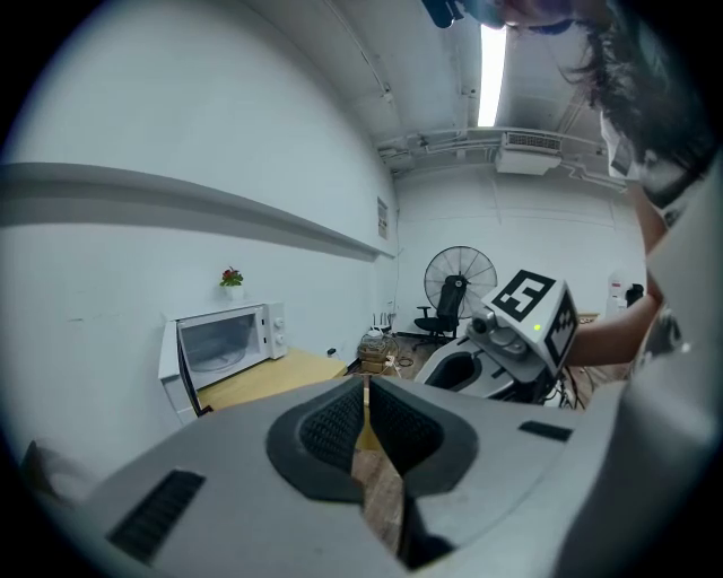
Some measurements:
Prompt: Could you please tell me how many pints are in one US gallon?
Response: Eight pints.

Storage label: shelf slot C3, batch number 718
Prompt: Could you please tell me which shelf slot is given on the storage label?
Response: The shelf slot is C3.

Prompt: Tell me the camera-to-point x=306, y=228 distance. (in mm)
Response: 1254 mm

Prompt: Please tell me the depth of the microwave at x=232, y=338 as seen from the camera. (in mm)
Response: 690 mm

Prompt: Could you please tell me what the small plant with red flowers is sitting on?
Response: The small plant is on top of the white microwave.

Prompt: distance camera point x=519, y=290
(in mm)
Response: 132 mm

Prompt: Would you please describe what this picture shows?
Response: A fisheye view from a gripper shows a white-walled room with an open microwave on a wooden table, a second gripper with black-and-white markers held by a person, and a black office chair in front of a large fan.

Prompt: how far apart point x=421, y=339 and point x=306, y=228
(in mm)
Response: 2539 mm

